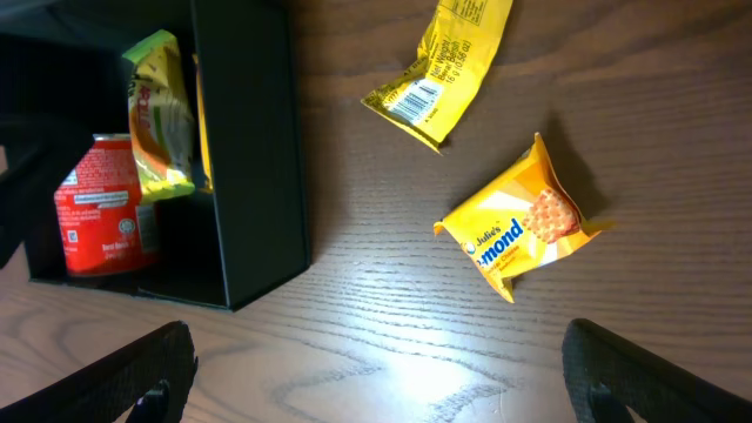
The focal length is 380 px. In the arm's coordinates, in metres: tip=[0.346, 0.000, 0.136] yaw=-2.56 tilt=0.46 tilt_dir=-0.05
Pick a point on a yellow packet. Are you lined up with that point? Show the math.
Yellow packet: at (421, 101)
Spot straight below the gripper: (458, 239)
Gap right in the image ≈ -0.019 m
Gap up in the image ≈ 0.073 m
Image right, in the arm's axes = (cos(yaw), sin(yaw)) = (cos(-2.56), sin(-2.56)) = (-0.836, -0.549)
Image up, in the arm's axes = (-sin(yaw), cos(yaw)) = (0.549, -0.836)
Move = gap right · image right + gap up · image up = -0.019 · (-0.836, -0.549) + 0.073 · (0.549, -0.836) = (0.056, -0.051) m
New position = tip + move = (0.346, 0.000) + (0.056, -0.051) = (0.402, -0.051) m
Length of the move = √(0.056² + (-0.051)²) = 0.076 m
Lined up (within 0.02 m)? 0.076 ≥ 0.02, so no
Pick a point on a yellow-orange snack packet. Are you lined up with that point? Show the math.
Yellow-orange snack packet: at (518, 227)
Spot straight below the gripper: (458, 239)
Gap right in the image ≈ 0.030 m
Gap up in the image ≈ 0.010 m
Image right, in the arm's axes = (cos(yaw), sin(yaw)) = (cos(-2.56), sin(-2.56)) = (-0.836, -0.549)
Image up, in the arm's axes = (-sin(yaw), cos(yaw)) = (0.549, -0.836)
Move = gap right · image right + gap up · image up = 0.030 · (-0.836, -0.549) + 0.010 · (0.549, -0.836) = (-0.020, -0.025) m
New position = tip + move = (0.346, 0.000) + (-0.020, -0.025) = (0.326, -0.025) m
Length of the move = √((-0.020)² + (-0.025)²) = 0.032 m
Lined up (within 0.02 m)? 0.032 ≥ 0.02, so no
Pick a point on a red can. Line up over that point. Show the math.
Red can: at (108, 225)
Spot straight below the gripper: (458, 239)
Gap right in the image ≈ -0.243 m
Gap up in the image ≈ -0.005 m (as if seen from straight overhead; perspective puts the point's pixel above the landing spot)
Image right, in the arm's axes = (cos(yaw), sin(yaw)) = (cos(-2.56), sin(-2.56)) = (-0.836, -0.549)
Image up, in the arm's axes = (-sin(yaw), cos(yaw)) = (0.549, -0.836)
Move = gap right · image right + gap up · image up = -0.243 · (-0.836, -0.549) + (-0.005) · (0.549, -0.836) = (0.200, 0.138) m
New position = tip + move = (0.346, 0.000) + (0.200, 0.138) = (0.546, 0.138) m
Length of the move = √(0.200² + 0.138²) = 0.243 m
Already lined up (within 0.02 m)? 0.243 ≥ 0.02, so no
